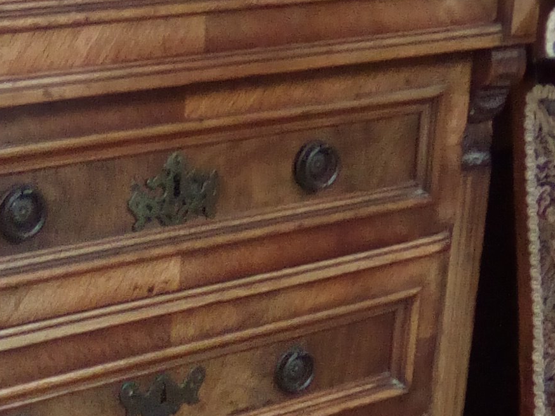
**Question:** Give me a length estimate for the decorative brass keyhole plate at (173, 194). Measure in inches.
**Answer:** 3.6 in.

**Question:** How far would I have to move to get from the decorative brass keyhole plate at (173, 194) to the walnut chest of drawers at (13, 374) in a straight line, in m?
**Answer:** 0.234 m.

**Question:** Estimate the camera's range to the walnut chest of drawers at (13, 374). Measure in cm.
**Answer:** 188.6 cm.

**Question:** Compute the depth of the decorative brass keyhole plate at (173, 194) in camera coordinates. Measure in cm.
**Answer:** 191.8 cm.

